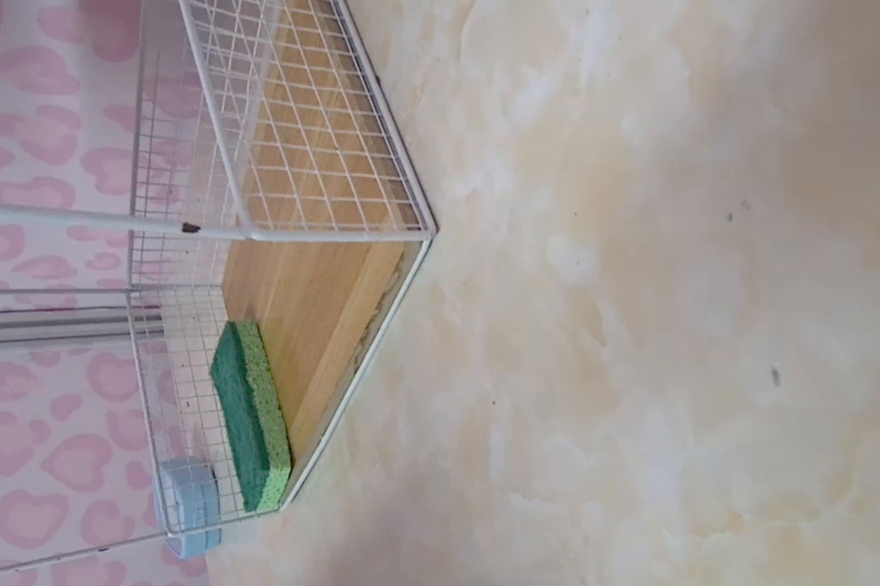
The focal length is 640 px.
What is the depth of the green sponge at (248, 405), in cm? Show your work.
Physical size ≈ 12.8 cm
Opposite edges: (228, 324), (274, 507)
Apparent size = √((274 − 228)² + (507 − 324)²) = 189 px
Depth = focal length × physical size ÷ apparent size = 640 × 12.8 ÷ 189 = 43.3 cm
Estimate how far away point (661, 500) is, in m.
0.196
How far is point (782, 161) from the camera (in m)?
0.156
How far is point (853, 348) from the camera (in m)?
0.147
